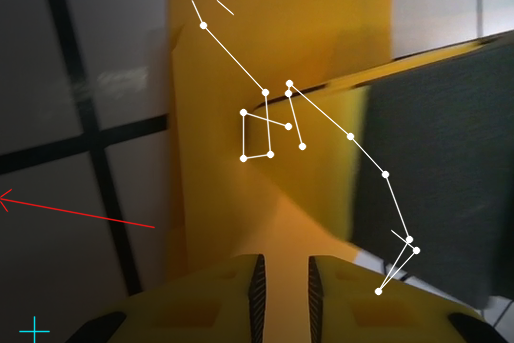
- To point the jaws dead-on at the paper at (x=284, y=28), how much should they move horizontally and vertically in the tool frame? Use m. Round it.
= left by 0.00 and up by 0.05
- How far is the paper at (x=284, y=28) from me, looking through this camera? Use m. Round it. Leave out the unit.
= 0.11
